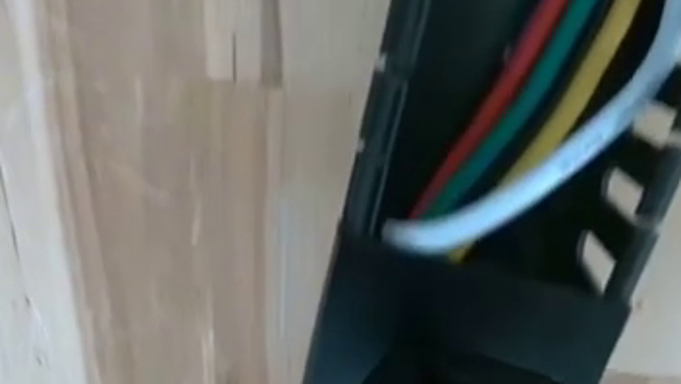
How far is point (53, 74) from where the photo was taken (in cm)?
15.1

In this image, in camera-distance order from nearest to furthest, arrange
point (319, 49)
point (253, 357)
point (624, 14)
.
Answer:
1. point (624, 14)
2. point (319, 49)
3. point (253, 357)

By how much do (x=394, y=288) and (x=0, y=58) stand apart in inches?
4.29

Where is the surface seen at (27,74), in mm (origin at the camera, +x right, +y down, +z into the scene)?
(-73, -27, 151)

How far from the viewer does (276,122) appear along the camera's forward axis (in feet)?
0.486

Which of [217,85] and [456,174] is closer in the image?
[456,174]

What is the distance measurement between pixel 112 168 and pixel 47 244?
2.9cm

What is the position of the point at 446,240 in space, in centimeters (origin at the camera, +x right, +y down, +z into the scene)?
(1.8, 0.9, 10.8)

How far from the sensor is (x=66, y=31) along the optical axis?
14.8 cm

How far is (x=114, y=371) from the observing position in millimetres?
172

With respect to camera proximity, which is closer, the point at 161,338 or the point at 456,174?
the point at 456,174

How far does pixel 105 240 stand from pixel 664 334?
144 millimetres

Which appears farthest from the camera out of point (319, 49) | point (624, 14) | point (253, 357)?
point (253, 357)

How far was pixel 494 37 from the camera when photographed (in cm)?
11.6

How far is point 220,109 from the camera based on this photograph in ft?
0.488

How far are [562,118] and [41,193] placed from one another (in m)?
0.125

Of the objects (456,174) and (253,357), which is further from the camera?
(253,357)

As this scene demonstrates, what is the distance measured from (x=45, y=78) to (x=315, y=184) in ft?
0.223

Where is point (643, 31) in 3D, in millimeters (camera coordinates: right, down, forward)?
(53, -28, 110)

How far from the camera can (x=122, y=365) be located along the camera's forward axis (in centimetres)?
17.1

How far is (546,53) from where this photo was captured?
0.112 meters

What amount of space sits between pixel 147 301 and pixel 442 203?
9.0 cm

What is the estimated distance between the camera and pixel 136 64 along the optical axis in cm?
14.8
